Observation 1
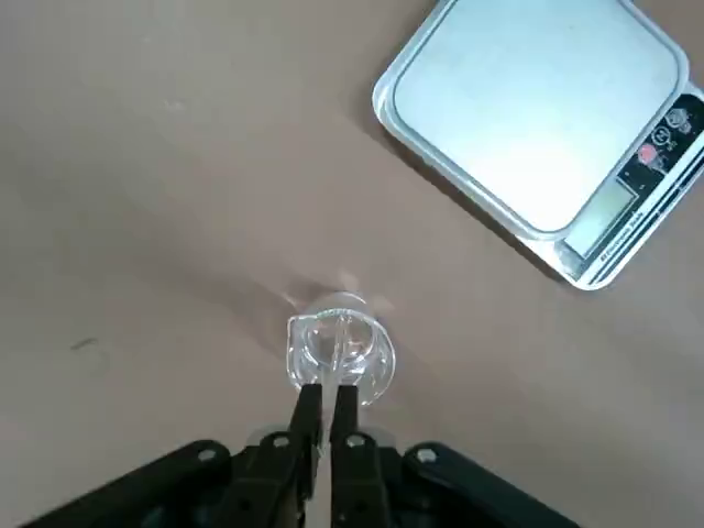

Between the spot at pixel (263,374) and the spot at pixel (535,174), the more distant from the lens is the spot at pixel (263,374).
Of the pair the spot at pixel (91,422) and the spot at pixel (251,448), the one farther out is the spot at pixel (91,422).
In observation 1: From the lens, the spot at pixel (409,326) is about 31cm away.
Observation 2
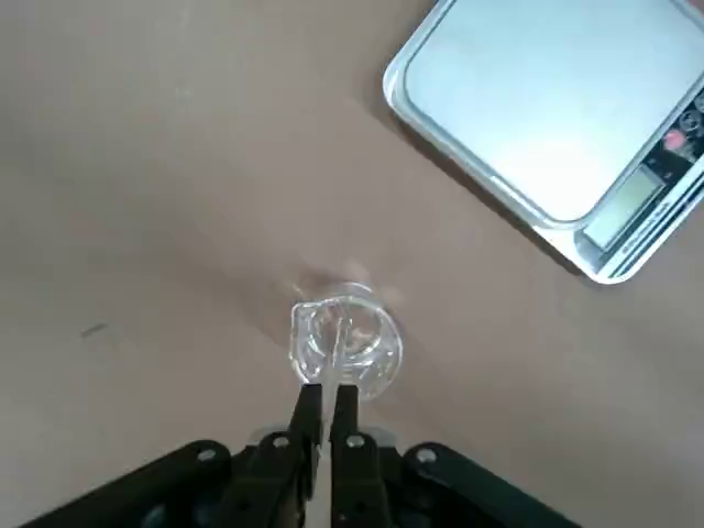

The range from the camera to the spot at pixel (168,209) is 29cm.
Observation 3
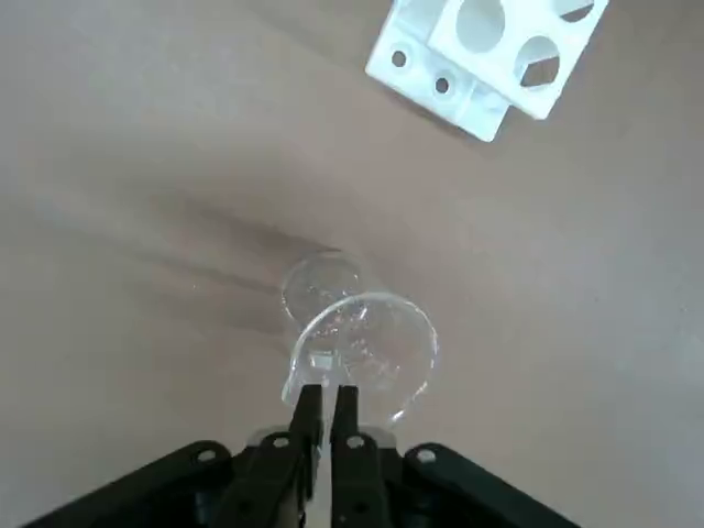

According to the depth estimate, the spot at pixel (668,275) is 39cm from the camera.
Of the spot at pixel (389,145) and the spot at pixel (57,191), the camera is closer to the spot at pixel (57,191).
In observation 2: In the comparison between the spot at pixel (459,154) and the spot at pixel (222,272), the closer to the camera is the spot at pixel (459,154).
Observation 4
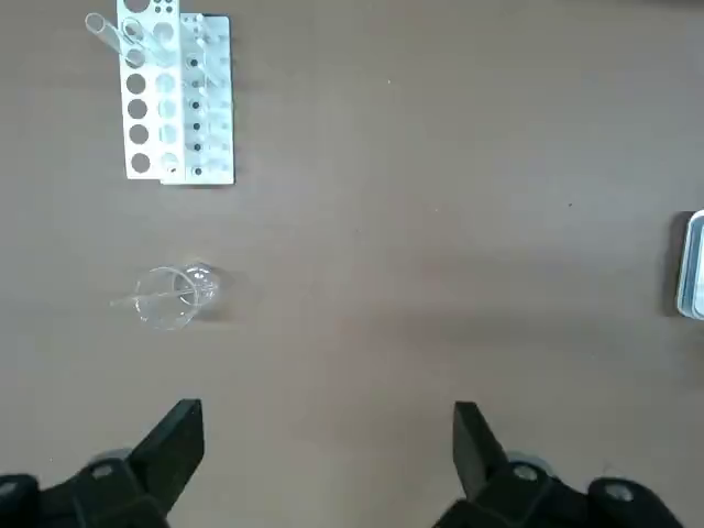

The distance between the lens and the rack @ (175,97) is 49cm.
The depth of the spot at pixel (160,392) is 63cm.
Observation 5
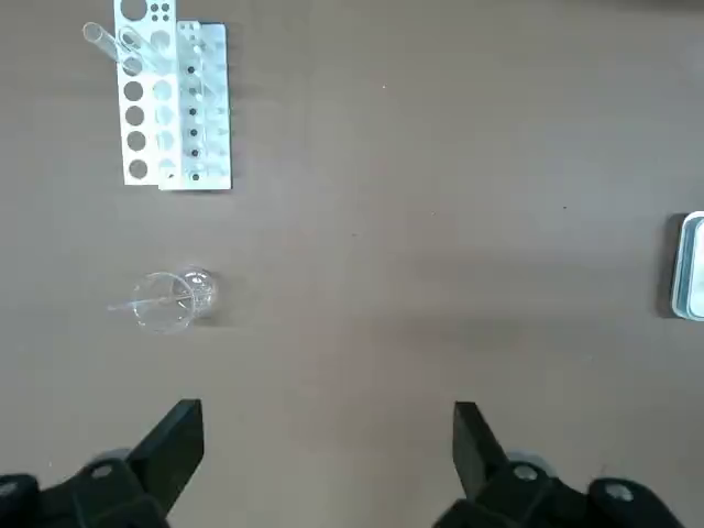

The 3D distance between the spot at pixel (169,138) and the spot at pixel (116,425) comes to 44cm.
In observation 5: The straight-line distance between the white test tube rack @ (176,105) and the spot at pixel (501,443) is 64cm.
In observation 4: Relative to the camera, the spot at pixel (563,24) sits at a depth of 57cm.
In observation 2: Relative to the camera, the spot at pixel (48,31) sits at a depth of 27cm.
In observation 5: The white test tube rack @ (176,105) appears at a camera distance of 49cm.
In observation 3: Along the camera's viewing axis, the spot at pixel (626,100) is 32cm out.
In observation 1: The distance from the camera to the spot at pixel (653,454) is 33cm.
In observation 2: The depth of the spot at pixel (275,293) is 29cm.
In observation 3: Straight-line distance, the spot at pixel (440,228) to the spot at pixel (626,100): 18cm.
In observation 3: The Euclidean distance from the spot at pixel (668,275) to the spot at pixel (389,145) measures 30cm.
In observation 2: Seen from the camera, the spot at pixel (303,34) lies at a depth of 27cm.
